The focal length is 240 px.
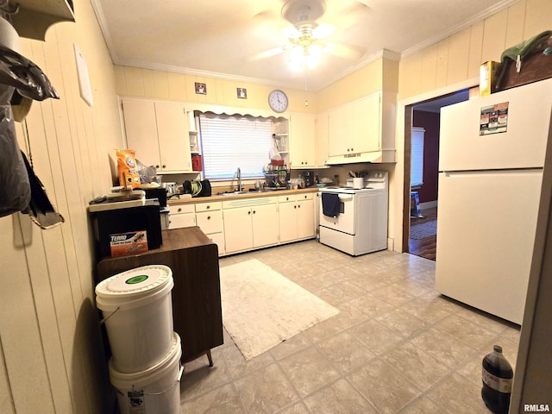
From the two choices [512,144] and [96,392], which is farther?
[512,144]

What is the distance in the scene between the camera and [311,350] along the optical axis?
5.28ft

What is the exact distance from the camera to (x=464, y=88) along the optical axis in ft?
8.20

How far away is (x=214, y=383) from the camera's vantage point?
4.57ft

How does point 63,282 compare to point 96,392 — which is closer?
point 63,282

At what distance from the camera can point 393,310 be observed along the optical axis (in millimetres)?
2012

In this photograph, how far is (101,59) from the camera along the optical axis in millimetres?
2100

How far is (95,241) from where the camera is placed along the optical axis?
1319 mm

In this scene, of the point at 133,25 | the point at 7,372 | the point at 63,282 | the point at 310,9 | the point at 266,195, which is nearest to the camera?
the point at 7,372

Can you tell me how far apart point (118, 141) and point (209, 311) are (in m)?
2.25

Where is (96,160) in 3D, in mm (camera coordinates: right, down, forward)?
(-1153, -296, 1538)

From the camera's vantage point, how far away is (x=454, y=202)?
2002mm

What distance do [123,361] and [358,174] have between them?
3399mm

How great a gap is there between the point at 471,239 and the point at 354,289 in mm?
1075

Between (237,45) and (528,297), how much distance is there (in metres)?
3.11

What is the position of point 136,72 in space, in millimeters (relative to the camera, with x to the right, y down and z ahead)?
(-1768, -1702, 3045)

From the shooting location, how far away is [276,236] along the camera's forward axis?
3.76 metres

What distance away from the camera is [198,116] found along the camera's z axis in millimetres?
3633

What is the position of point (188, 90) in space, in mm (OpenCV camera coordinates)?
(-1220, -1629, 3344)

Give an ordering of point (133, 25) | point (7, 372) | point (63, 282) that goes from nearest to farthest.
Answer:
point (7, 372) → point (63, 282) → point (133, 25)

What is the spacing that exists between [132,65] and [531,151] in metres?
4.01

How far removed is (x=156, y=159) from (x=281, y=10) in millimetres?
2254
